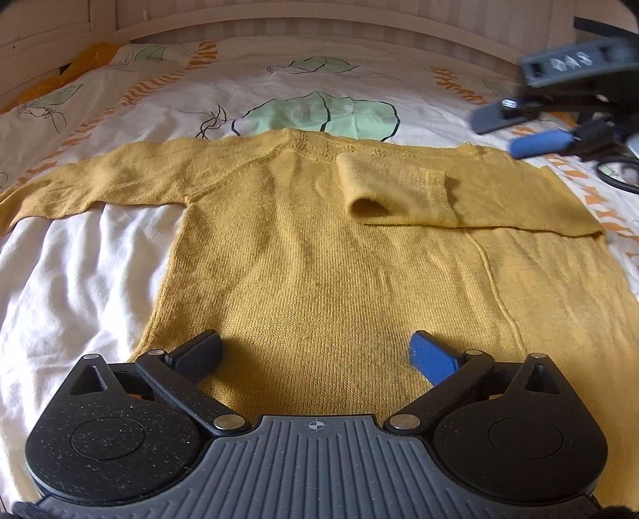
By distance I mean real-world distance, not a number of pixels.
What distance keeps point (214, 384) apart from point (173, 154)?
24.5 centimetres

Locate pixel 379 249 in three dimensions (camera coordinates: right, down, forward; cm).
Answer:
(3.9, -1.0, 18.2)

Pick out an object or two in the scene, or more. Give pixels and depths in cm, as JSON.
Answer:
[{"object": "headboard", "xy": [319, 28], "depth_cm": 84.0}, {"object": "bed", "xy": [80, 279], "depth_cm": 15.0}, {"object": "sweater", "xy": [319, 255], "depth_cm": 17.6}]

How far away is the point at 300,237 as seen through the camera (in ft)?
0.61

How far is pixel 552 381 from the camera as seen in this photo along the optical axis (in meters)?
0.07

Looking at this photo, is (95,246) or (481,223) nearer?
(95,246)

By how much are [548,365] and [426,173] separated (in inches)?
8.04

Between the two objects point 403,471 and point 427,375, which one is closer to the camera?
point 403,471

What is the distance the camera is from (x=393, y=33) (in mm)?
832

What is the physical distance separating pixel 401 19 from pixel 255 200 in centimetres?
106.9

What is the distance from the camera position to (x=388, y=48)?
852 mm

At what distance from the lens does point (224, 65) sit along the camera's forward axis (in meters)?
0.72

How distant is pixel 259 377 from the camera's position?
0.394 feet

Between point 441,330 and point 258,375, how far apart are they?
0.09 metres

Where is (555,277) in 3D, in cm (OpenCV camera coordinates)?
(17.4, 0.9, 16.5)

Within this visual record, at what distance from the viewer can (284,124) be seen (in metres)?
0.36

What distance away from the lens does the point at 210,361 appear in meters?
0.11

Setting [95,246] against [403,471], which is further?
[95,246]
